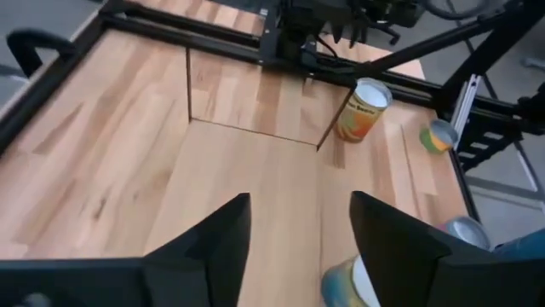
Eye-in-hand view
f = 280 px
**Question:** which is nearer, the spot at (241, 43) or the spot at (138, 270)
**Answer:** Looks like the spot at (138, 270).

**Question:** From the camera, how far is the spot at (339, 286)?
**Answer:** 31.2 cm.

**Question:** Along the viewing direction, how far away is the spot at (420, 150)?
**Answer:** 54.7 cm from the camera.

